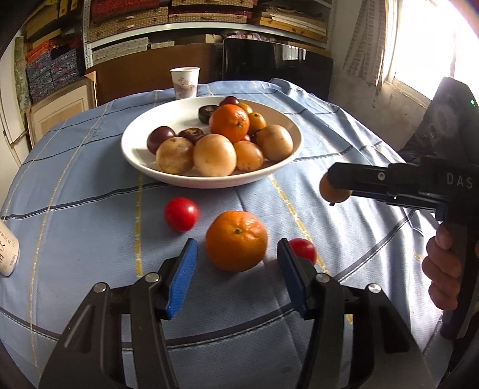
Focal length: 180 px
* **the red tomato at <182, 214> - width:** 30 mm
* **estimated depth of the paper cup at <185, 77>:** 358 mm
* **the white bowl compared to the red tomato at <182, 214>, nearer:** The red tomato
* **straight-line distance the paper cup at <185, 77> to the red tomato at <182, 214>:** 373 mm
